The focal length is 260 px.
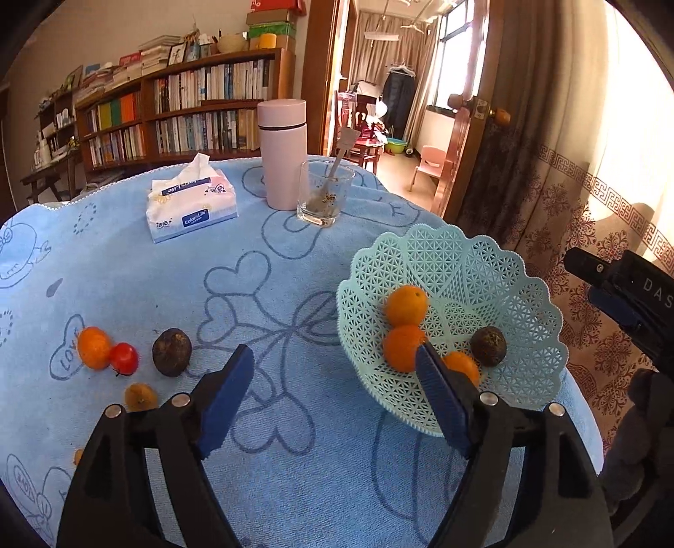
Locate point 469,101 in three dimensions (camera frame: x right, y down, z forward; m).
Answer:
(0.363, -0.473, 0.507)

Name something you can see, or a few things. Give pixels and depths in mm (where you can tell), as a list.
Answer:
- dark fruit [172,352]: 164 mm
- orange [462,365]
- basket [527,295]: 214 mm

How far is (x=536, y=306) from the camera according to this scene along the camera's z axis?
20.3cm

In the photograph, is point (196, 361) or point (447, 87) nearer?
point (196, 361)

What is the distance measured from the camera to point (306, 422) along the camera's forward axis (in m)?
0.165

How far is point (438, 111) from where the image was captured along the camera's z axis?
3021 millimetres

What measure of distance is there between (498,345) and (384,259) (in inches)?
5.41

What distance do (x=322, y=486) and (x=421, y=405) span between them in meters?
0.092

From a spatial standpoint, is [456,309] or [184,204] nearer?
[456,309]

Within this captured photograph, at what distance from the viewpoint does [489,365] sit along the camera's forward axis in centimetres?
19.4

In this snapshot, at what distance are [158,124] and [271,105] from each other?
1.370 metres

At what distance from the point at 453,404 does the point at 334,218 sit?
307 millimetres

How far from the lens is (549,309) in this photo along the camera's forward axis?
18.7 centimetres

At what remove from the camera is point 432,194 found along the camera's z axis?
262.7 centimetres

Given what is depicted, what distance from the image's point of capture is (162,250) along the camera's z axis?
271 mm

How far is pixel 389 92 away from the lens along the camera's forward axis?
3472 millimetres

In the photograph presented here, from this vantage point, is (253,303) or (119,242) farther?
(119,242)

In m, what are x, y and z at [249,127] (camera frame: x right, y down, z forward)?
(-0.408, -0.726, 1.050)
